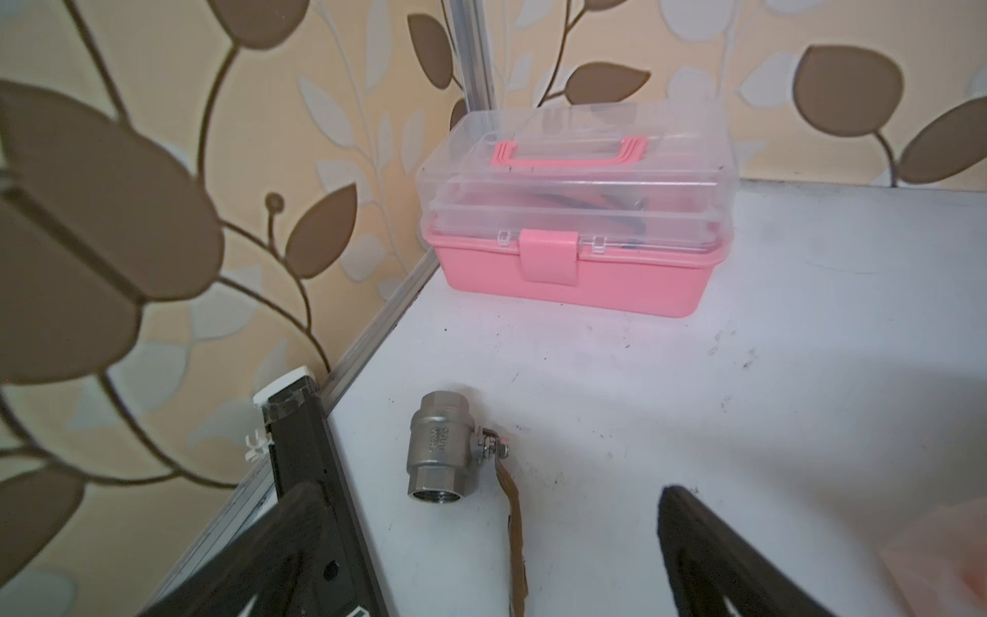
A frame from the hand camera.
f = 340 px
How far must the end effector travel sideways and vertically to aim directly at the pink box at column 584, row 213, in centimetres? A rough figure will do. Reply in plain English.
7 cm right and 3 cm up in the gripper's own frame.
gripper pushed 30 cm where it points... still short of the pink box? True or false?
False
